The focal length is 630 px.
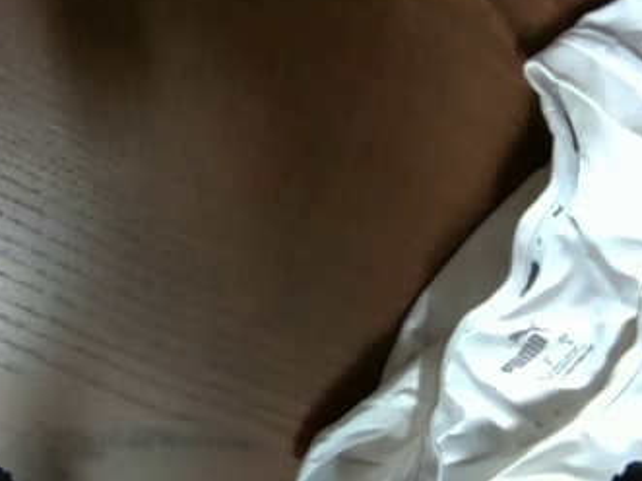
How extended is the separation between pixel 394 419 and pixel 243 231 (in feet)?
0.336

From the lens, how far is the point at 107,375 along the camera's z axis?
0.226 metres

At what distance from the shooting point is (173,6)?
0.194 metres

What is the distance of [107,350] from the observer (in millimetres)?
223

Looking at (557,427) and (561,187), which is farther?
(557,427)

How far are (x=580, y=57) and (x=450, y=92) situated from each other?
0.163 feet

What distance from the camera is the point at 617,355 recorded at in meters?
0.259

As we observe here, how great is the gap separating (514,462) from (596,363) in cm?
5.3

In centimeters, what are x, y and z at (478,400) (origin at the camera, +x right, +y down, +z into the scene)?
(6.5, 6.6, 25.6)

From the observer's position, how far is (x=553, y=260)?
9.70 inches

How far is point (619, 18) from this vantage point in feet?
0.787

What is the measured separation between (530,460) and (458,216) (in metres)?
0.115

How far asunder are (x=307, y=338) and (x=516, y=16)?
14.2 cm

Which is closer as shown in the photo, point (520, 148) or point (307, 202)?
point (307, 202)

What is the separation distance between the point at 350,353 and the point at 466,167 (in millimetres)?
87

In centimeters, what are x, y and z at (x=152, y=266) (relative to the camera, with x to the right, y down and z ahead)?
(-5.9, 0.9, 21.8)

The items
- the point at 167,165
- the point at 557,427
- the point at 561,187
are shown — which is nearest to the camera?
the point at 167,165

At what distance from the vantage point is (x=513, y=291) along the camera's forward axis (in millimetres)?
239

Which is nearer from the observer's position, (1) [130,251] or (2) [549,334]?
(1) [130,251]

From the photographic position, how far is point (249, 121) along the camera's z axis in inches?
8.38

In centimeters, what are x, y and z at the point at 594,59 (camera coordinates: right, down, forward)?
(10.0, -6.6, 23.5)

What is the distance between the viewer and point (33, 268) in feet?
0.676

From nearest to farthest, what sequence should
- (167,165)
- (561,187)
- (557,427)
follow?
(167,165) → (561,187) → (557,427)
